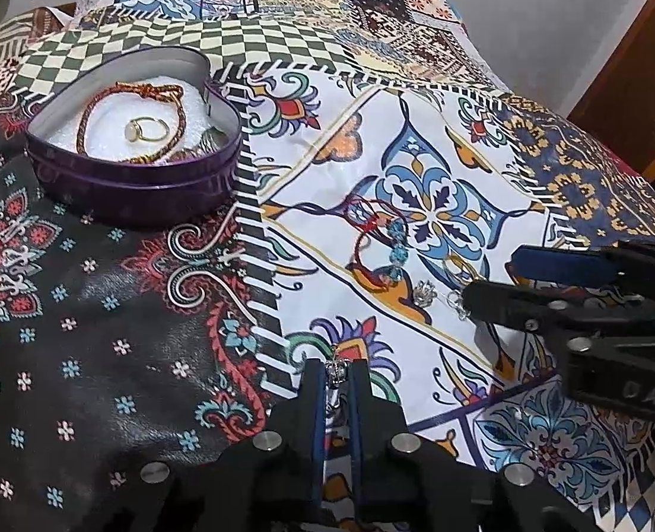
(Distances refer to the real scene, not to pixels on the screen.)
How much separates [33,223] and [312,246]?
0.127 meters

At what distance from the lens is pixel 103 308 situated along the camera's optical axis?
112mm

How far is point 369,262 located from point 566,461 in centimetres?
12.6

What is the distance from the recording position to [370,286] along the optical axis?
0.495 ft

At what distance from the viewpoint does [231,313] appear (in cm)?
12.7

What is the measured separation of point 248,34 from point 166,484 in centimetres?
25.6

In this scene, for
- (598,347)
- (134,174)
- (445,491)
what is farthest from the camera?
(134,174)

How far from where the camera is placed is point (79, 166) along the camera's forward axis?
11.2 cm

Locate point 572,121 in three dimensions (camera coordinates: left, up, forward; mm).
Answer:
(-1452, 886, 1699)

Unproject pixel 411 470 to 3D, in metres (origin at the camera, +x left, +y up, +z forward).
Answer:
(-0.018, -0.045, 0.069)

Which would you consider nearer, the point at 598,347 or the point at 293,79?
the point at 598,347

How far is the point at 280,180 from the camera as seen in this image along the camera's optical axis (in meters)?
0.173

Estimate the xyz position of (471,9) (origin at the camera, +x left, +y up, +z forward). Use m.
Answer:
(-0.648, 1.197, 1.280)

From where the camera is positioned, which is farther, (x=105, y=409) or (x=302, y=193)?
(x=302, y=193)

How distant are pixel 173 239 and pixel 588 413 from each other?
19.8cm

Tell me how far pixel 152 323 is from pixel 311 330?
5.8cm

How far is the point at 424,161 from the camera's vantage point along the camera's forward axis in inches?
8.05

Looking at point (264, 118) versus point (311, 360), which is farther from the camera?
point (264, 118)

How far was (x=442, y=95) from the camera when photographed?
22.9 cm

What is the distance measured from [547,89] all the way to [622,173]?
204.8 cm

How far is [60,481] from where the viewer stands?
0.072 m

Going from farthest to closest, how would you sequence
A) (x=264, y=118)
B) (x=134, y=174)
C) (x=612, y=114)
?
(x=612, y=114) → (x=264, y=118) → (x=134, y=174)

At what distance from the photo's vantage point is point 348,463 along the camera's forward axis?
0.342 ft
